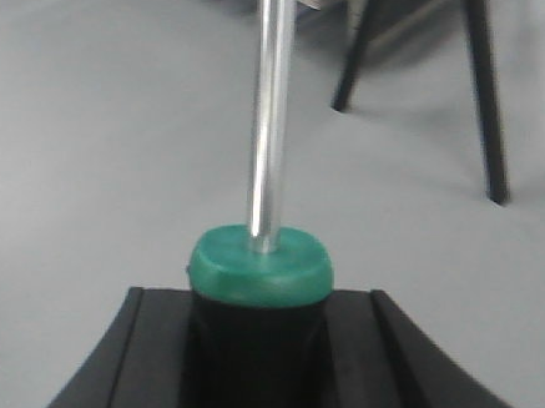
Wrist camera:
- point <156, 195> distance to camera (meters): 1.644
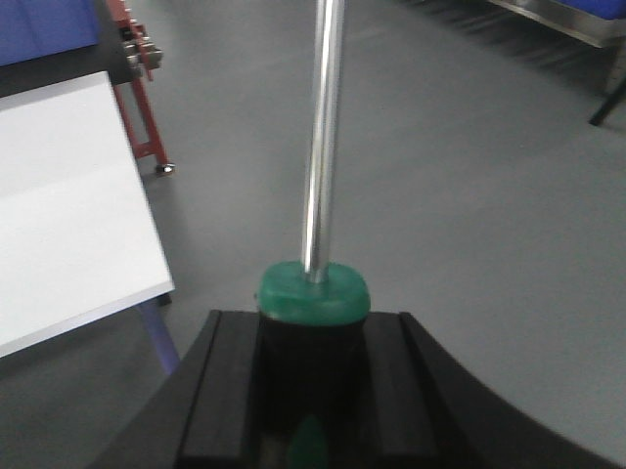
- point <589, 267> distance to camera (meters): 1.487
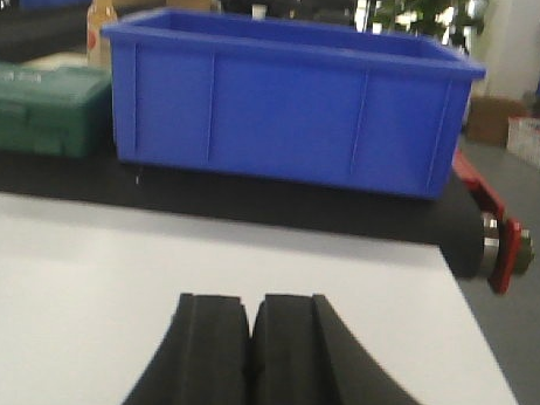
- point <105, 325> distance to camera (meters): 0.510
